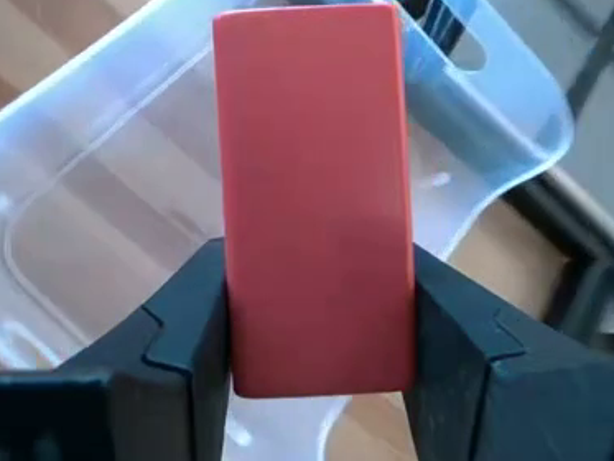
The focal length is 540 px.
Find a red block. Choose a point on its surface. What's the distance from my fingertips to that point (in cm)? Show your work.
Where the fingertips would meet: pixel (307, 261), depth: about 10.9 cm
Red block: pixel (316, 195), depth: about 8.4 cm
Forward = object depth - fingertip depth = 8.4 - 10.9 = -2.5 cm
Right of the fingertips: about -0.1 cm
Down from the fingertips: about -1.5 cm
Total distance = sqrt(forward^2 + right^2 + down^2) = sqrt((-2.5)^2 + (-0.1)^2 + (-1.5)^2) = 2.9 cm
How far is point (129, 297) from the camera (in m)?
0.219
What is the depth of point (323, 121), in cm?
8.4
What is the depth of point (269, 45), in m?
0.083
